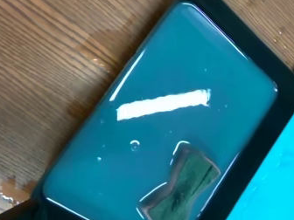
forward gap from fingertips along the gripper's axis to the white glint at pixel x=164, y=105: 21 cm
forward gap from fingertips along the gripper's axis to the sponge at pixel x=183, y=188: 17 cm
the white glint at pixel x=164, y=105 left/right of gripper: left
